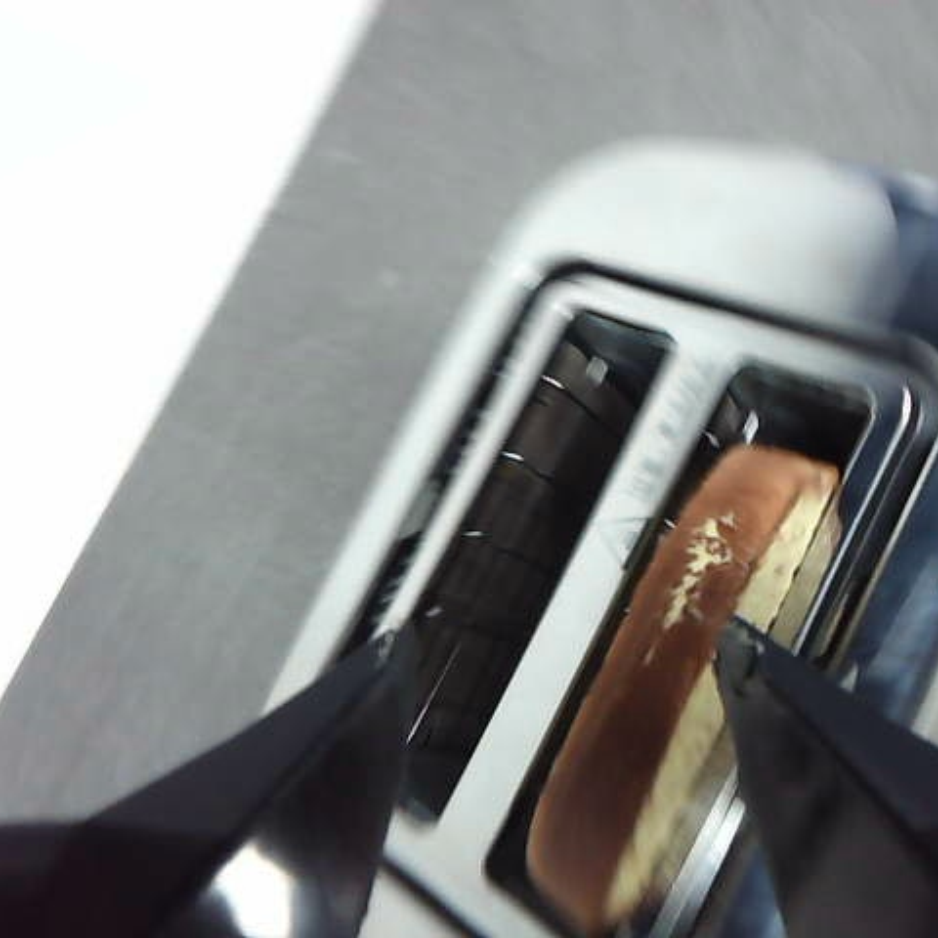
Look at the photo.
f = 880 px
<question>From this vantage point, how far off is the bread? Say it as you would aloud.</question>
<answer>seventeen centimetres</answer>
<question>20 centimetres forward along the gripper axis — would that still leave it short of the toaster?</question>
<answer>no</answer>
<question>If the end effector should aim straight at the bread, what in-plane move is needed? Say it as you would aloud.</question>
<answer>right two centimetres / down three centimetres</answer>
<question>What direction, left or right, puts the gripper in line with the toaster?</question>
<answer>right</answer>
